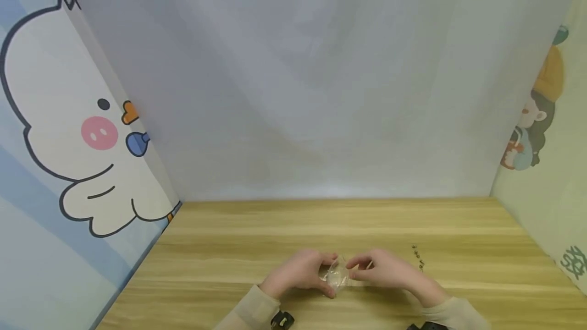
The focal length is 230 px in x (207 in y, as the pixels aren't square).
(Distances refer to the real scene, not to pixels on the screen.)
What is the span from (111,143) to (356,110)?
62.2 cm

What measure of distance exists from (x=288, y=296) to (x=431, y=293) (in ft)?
0.990

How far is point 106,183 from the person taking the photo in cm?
56.7

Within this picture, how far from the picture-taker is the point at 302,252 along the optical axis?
499mm

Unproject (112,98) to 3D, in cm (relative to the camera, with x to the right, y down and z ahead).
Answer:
(-45.6, -18.5, 57.5)

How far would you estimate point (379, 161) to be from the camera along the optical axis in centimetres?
67.3

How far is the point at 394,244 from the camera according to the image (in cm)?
59.8

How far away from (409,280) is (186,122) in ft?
2.279

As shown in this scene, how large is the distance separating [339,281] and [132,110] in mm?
722

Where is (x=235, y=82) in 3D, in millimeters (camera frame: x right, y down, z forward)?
(-166, -248, 629)

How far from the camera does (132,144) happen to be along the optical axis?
63.5cm

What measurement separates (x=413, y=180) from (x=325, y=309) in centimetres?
44.8

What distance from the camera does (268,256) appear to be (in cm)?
59.9

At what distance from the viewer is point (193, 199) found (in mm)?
812

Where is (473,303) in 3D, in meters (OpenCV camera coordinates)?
(0.332, 0.288, 0.440)

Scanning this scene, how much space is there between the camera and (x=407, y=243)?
59.9 cm

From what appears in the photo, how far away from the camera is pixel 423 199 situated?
2.279ft
